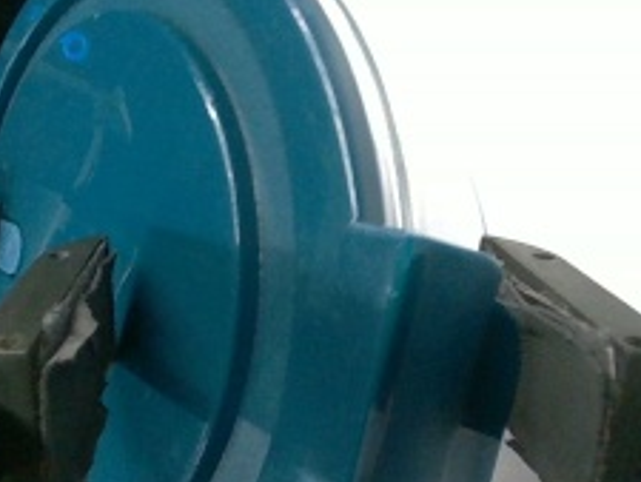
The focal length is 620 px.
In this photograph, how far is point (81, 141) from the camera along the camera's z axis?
5.53 inches

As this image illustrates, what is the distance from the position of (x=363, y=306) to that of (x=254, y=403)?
0.077 feet

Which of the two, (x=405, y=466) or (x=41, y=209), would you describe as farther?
(x=41, y=209)

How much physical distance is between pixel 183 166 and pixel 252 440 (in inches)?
1.69

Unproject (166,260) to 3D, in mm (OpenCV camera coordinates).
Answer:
(-25, 3, 99)

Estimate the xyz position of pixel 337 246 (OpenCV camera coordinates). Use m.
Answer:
(0.002, 0.001, 0.077)

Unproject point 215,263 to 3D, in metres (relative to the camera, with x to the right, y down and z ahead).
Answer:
(-0.016, 0.003, 0.090)

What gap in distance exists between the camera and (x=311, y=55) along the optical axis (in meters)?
0.08

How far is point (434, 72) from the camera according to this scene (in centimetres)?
18.7

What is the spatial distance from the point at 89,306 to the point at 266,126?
0.119 ft

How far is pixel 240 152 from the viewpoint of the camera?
0.295 ft

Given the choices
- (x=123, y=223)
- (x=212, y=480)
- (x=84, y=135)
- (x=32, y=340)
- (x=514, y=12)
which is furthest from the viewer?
(x=514, y=12)

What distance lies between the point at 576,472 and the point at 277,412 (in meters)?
0.04

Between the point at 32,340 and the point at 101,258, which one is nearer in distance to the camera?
the point at 32,340

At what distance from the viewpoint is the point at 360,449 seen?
71 mm

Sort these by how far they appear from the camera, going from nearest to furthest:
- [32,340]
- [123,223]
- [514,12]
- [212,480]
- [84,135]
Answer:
[32,340], [212,480], [123,223], [84,135], [514,12]

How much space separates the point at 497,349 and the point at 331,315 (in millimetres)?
27

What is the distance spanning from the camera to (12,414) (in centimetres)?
6.7

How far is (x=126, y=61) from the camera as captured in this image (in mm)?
120

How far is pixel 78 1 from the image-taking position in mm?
155

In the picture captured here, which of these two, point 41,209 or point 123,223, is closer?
point 123,223

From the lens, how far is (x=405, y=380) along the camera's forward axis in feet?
0.24

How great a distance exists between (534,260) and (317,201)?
0.04 m
